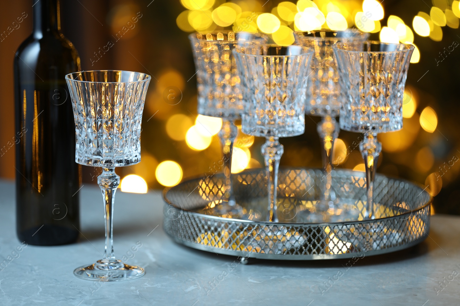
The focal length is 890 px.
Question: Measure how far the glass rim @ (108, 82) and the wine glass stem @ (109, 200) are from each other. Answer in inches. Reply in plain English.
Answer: As the crow flies, the glass rim @ (108, 82) to the wine glass stem @ (109, 200) is 4.6 inches.

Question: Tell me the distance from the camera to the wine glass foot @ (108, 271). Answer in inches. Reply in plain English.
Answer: The distance from the camera to the wine glass foot @ (108, 271) is 34.6 inches.

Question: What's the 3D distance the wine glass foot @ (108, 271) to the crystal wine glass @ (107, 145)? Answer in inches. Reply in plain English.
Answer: From the wine glass foot @ (108, 271) to the crystal wine glass @ (107, 145) it is 5.0 inches.

